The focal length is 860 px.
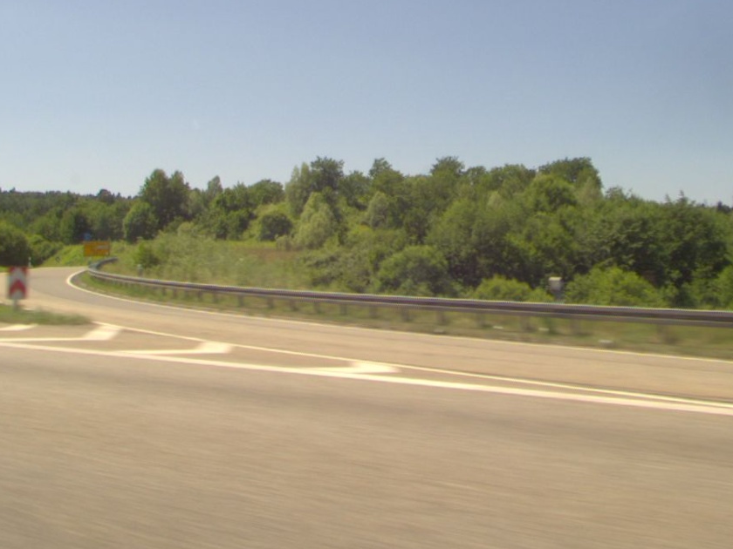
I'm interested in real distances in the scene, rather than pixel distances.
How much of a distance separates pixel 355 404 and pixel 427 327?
12.6 metres

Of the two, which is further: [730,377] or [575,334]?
[575,334]

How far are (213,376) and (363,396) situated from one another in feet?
7.41

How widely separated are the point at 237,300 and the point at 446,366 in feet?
63.2

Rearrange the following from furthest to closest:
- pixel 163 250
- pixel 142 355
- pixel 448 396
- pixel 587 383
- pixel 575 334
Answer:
pixel 163 250 > pixel 575 334 > pixel 142 355 > pixel 587 383 > pixel 448 396

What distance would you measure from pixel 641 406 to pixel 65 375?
6.55 meters

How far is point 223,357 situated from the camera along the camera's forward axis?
39.8ft

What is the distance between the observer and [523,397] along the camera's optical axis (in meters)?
9.15

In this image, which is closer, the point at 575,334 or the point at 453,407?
the point at 453,407

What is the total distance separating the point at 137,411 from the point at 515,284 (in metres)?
68.5

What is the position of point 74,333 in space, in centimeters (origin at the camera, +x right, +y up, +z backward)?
(-543, -105, -1591)

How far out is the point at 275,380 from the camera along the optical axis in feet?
33.4

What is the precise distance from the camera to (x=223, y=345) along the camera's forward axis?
46.1ft

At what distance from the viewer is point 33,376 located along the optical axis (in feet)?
33.2

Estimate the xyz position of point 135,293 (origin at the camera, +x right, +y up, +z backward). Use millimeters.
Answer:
(-9923, -782, -36688)

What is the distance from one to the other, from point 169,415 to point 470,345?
9346mm

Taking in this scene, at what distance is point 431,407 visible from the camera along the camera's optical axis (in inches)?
333

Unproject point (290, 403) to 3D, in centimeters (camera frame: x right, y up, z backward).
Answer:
(-75, -123, -848)

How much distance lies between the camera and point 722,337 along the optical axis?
17.0 meters

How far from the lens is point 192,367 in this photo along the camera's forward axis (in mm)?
11251

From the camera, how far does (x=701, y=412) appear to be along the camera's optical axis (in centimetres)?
845

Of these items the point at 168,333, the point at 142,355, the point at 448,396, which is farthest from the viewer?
the point at 168,333

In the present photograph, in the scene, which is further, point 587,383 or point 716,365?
point 716,365
